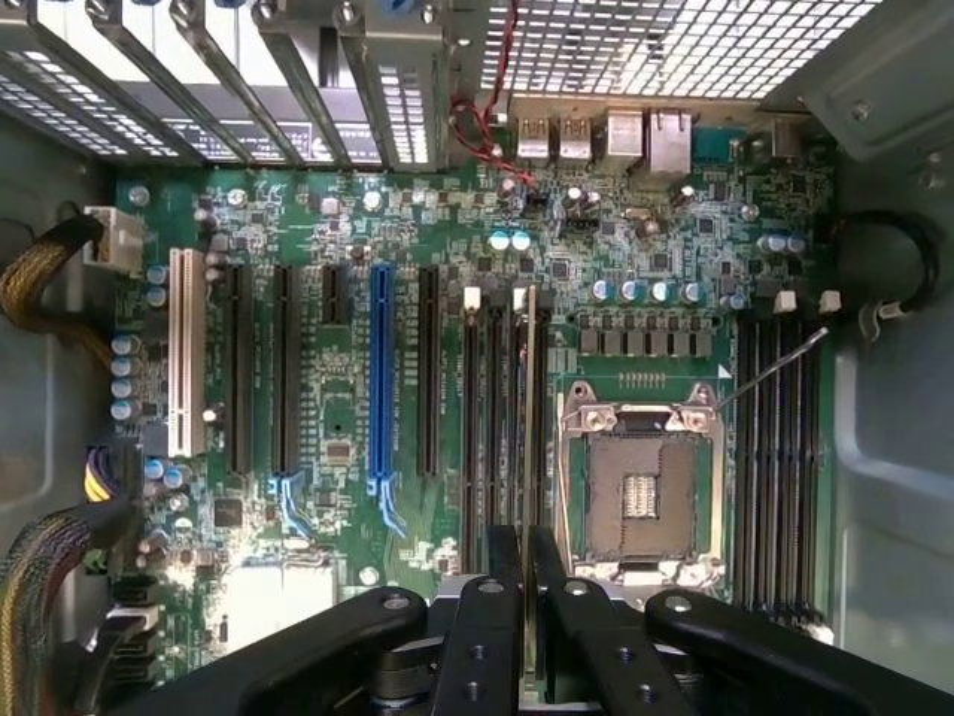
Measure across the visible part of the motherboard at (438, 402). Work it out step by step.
Real size ≈ 32.1 cm
Opposite edges: (115, 427), (828, 374)
Apparent size = √((828 − 115)² + (427 − 374)²) = 715 px
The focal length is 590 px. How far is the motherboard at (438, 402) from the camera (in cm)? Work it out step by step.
Depth = focal length × real size ÷ apparent size = 590 × 32.1 ÷ 715 = 26.5 cm
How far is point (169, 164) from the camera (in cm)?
25.3
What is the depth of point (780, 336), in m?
0.266
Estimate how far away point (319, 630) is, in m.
0.090
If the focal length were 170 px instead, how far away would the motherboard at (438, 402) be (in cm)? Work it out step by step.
Depth = focal length × real size ÷ apparent size = 170 × 32.1 ÷ 715 = 7.6 cm
